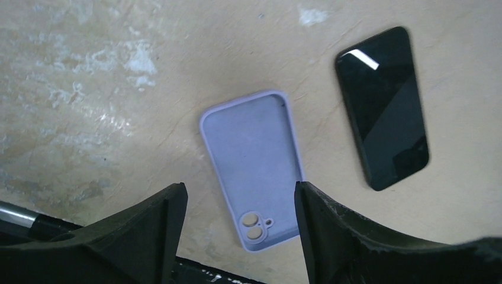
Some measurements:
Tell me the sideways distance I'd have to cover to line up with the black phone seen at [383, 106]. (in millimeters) 126 mm to the right.
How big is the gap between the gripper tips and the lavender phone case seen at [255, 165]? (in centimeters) 8.4 cm.
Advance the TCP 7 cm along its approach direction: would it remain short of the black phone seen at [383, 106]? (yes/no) Yes.
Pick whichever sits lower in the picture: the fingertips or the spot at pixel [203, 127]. The fingertips.
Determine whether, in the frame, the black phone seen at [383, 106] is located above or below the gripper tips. Above.
